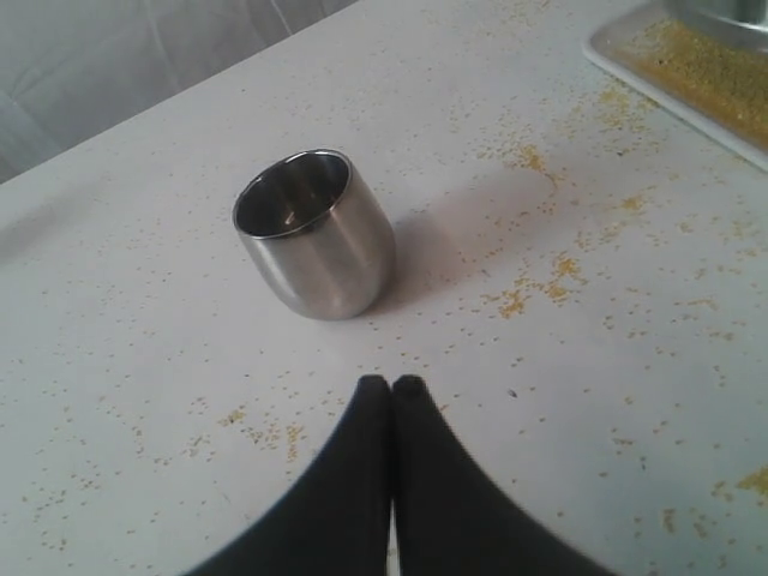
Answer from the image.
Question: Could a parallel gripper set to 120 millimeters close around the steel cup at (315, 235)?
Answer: yes

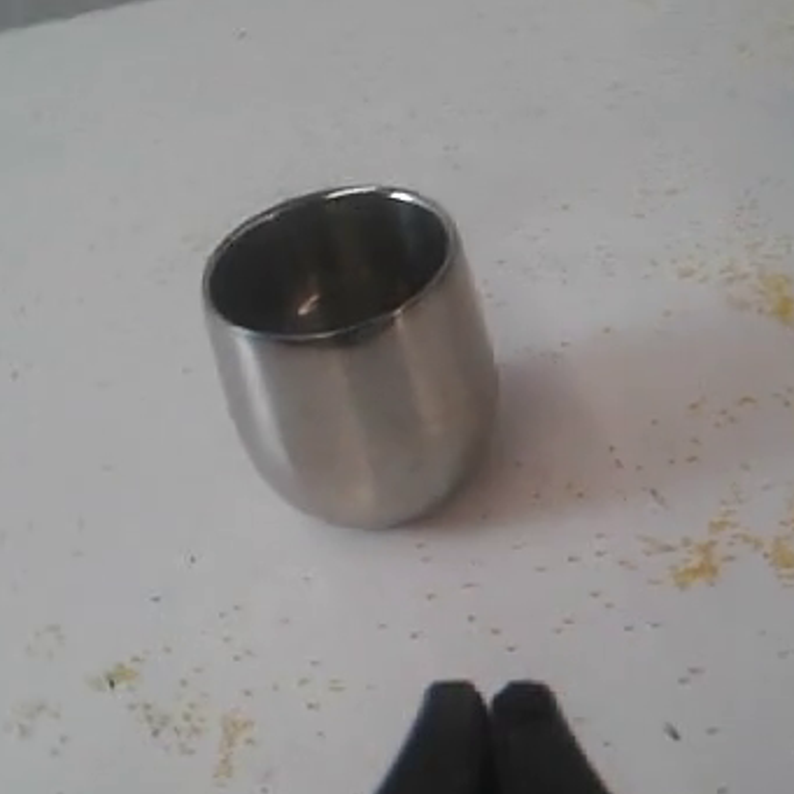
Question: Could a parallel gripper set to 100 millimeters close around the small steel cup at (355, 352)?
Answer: yes

